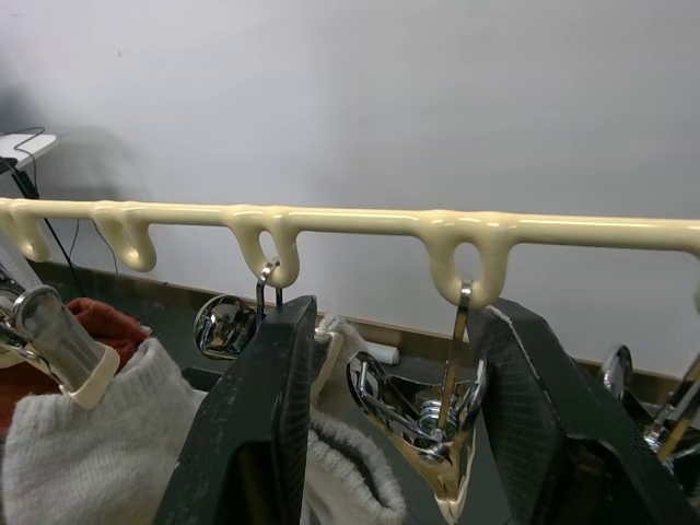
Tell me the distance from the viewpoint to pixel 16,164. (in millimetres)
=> Roughly 834 millimetres.
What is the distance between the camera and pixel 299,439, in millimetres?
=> 74 millimetres.
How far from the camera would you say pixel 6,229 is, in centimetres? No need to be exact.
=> Depth: 13 centimetres.
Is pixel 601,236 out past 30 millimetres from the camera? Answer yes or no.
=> Yes.
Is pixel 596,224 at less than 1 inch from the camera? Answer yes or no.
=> No.
